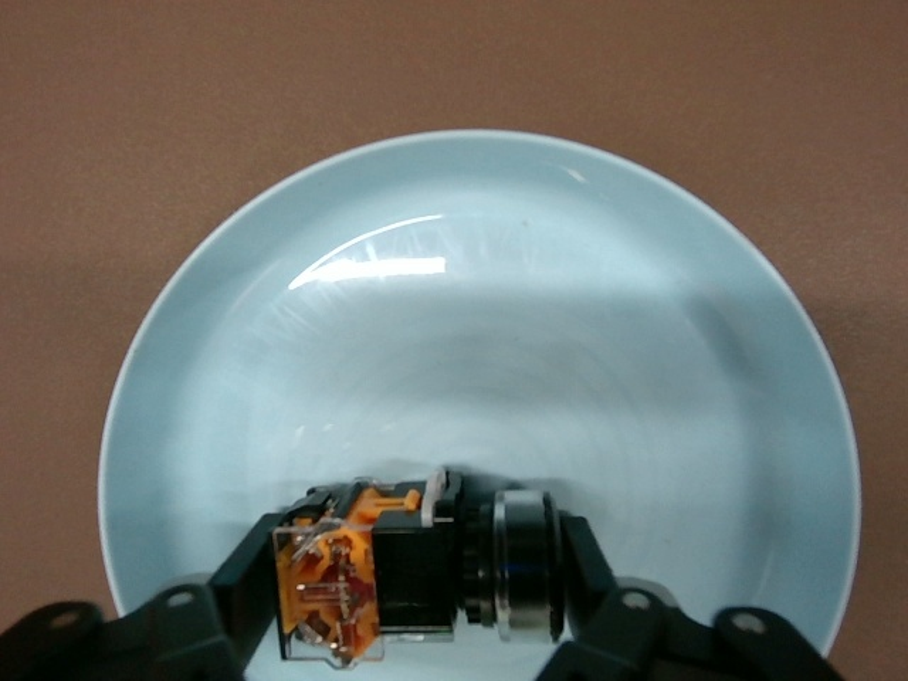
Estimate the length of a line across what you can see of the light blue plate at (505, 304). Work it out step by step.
Physical span ≈ 17.0 cm
Edges: (126, 361), (843, 400)
Span in pixels = √((843 − 126)² + (400 − 361)²) = 718 px
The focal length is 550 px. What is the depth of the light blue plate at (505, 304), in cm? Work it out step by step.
Distance from the camera = focal length × physical span / span in pixels = 550 × 17.0 / 718 = 13.0 cm
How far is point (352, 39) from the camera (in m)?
0.144
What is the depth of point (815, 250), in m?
0.145
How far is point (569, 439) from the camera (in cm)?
14.6
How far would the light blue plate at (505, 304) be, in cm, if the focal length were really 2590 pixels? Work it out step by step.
Distance from the camera = focal length × physical span / span in pixels = 2590 × 17.0 / 718 = 61.3 cm
